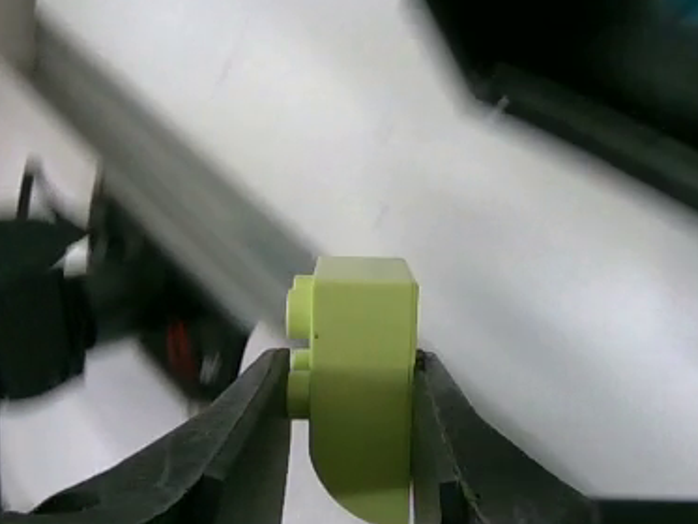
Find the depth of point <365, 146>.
Depth: 358 millimeters.
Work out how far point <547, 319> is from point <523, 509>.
Estimated: 237 millimeters.
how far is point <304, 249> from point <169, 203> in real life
About 140 millimeters, straight-line.
